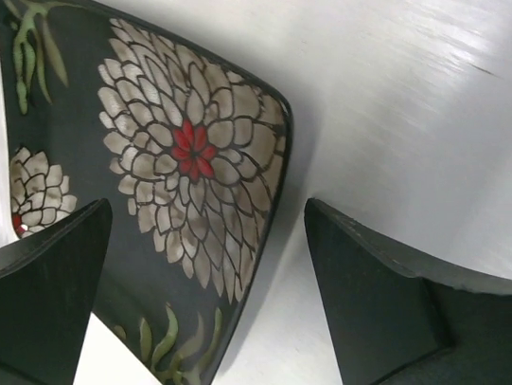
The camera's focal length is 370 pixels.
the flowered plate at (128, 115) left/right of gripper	left
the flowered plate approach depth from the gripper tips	0.06 m
